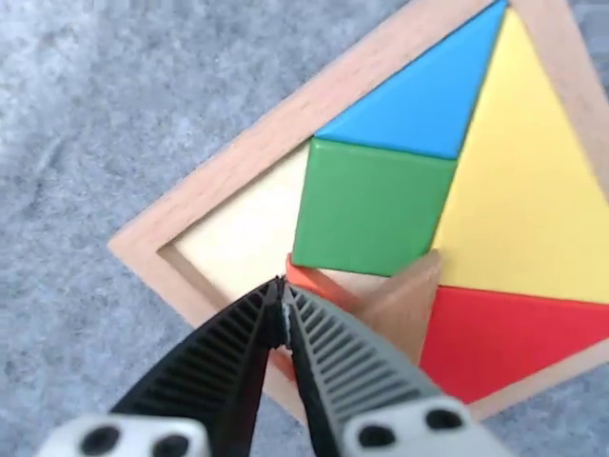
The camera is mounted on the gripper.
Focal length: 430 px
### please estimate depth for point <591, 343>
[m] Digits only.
0.134

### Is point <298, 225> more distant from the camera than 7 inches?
No.

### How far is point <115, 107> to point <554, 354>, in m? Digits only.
0.148

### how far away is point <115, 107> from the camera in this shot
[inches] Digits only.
4.4

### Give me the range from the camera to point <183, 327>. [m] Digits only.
0.143

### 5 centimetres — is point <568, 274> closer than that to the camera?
No.

